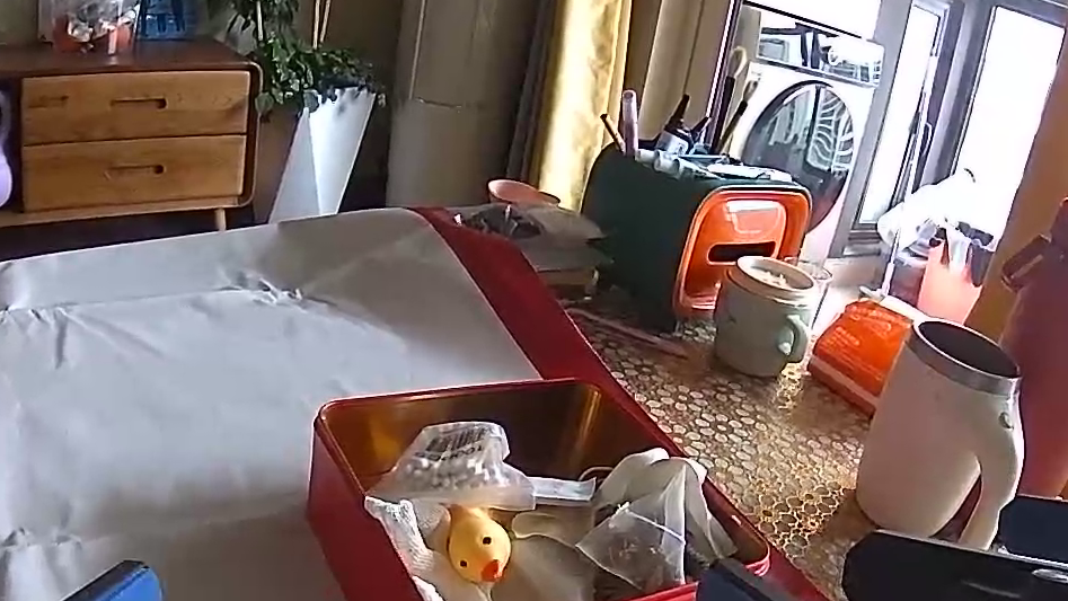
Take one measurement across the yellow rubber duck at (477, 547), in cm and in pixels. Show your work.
True span ≈ 3.1 cm
Edge pixels: (473, 581), (483, 511)
Apparent span = √((483 − 473)² + (581 − 511)²) = 71 px
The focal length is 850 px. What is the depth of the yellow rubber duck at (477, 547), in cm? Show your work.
Distance = focal length × true span / apparent span = 850 × 3.1 / 71 = 37.1 cm
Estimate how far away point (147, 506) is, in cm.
43.2
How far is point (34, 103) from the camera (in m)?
1.494
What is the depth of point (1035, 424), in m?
0.471
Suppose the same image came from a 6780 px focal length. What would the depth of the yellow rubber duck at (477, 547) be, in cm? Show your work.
Distance = focal length × true span / apparent span = 6780 × 3.1 / 71 = 296.0 cm
